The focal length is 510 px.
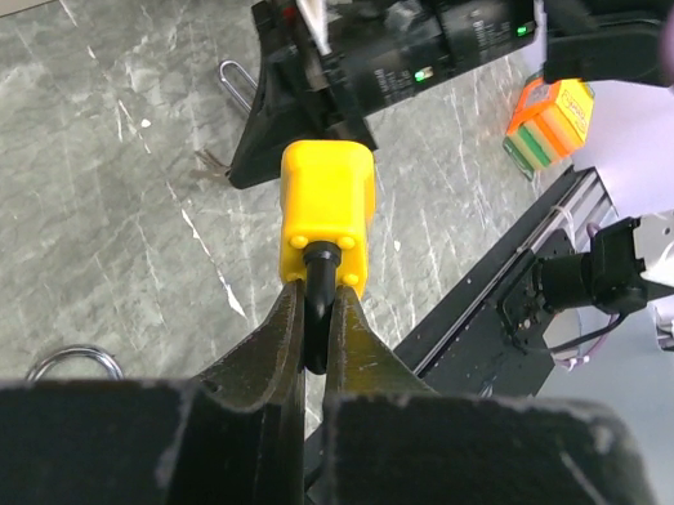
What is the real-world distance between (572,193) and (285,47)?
24.27 inches

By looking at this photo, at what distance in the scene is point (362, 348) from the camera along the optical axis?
0.094m

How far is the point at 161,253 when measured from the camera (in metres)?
0.338

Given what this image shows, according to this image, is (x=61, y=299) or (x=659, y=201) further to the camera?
(x=659, y=201)

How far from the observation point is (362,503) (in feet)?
0.099

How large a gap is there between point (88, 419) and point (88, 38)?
0.372 meters

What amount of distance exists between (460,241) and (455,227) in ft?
0.053

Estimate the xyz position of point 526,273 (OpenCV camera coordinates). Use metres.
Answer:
(0.222, 0.025, 0.589)

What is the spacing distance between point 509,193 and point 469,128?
0.321ft

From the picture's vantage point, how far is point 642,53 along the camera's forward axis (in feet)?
0.741

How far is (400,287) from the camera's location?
469 mm

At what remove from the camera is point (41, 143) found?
30.5cm

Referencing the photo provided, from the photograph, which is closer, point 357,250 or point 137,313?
point 357,250

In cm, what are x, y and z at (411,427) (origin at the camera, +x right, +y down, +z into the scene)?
(0.5, 1.1, 3.3)

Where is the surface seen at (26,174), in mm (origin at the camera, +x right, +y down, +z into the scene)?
(-184, -46, 297)

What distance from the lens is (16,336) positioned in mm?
279

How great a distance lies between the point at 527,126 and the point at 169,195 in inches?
18.67

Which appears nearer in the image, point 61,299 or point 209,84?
point 61,299

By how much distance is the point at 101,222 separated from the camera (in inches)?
12.53

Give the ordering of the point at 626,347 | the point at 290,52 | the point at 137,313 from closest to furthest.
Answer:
the point at 290,52 < the point at 137,313 < the point at 626,347

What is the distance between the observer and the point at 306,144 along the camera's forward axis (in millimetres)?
148

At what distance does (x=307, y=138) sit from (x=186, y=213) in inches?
4.27

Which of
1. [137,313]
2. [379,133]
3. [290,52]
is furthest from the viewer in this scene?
[379,133]
